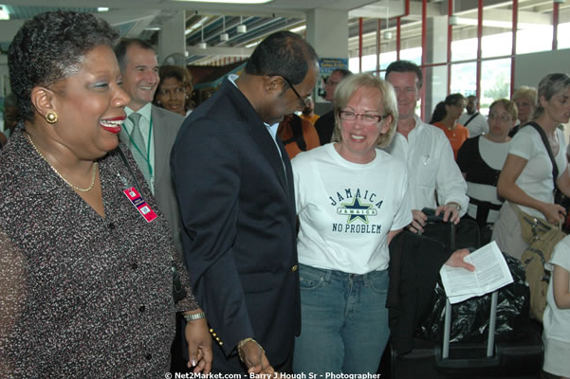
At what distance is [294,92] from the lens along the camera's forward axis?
67.1 inches

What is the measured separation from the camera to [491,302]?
222 centimetres

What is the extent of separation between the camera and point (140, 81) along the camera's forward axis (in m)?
2.49

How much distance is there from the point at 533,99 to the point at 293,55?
175 inches

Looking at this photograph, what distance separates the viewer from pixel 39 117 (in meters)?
1.19

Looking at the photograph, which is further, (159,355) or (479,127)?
(479,127)

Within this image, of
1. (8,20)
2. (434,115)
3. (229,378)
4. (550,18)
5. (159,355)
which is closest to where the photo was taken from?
(159,355)

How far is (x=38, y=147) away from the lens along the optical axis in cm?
122

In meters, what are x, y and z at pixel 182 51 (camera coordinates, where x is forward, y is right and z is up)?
(12.12, -2.48, 3.34)

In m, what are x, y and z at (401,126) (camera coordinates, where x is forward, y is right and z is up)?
(2.92, 0.68, 0.37)

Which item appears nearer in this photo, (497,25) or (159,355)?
(159,355)

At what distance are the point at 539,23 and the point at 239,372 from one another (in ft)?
34.8

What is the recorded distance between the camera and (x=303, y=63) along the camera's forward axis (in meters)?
1.69

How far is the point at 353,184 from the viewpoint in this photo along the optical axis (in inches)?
79.3

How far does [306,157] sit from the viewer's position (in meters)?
2.07

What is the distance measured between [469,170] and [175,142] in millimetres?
3285

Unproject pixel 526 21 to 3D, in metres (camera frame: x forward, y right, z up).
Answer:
(10.32, 4.94, 3.44)

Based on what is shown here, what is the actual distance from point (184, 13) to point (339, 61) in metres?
3.97

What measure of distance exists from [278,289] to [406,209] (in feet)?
2.51

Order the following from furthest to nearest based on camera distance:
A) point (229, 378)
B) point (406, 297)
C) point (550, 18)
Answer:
1. point (550, 18)
2. point (406, 297)
3. point (229, 378)

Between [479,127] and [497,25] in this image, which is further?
[497,25]

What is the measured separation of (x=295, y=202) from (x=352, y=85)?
22.8 inches

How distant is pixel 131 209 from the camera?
1.38 m
